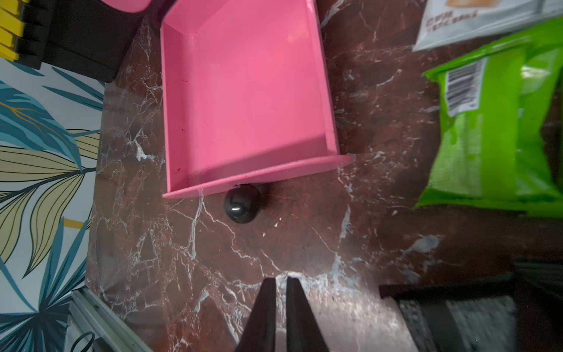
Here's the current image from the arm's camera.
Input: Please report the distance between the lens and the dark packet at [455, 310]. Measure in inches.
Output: 3.4 inches
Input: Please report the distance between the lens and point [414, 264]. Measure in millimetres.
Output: 117 millimetres
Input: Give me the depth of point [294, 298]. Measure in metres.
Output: 0.079 metres
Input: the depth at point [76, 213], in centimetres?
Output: 48.6 centimetres
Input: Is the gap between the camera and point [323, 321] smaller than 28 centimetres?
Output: yes
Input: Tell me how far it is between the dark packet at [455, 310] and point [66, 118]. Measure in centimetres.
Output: 72.2 centimetres
